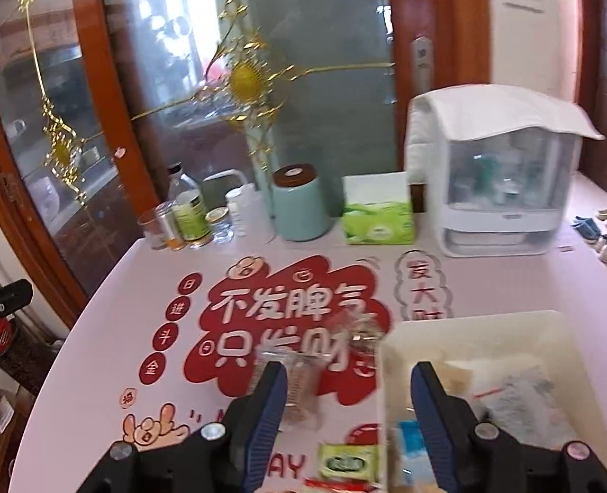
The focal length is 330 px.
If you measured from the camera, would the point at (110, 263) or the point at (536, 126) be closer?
The point at (536, 126).
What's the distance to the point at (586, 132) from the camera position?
I'd say 34.0 cm.
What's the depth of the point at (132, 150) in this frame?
69.0 cm.
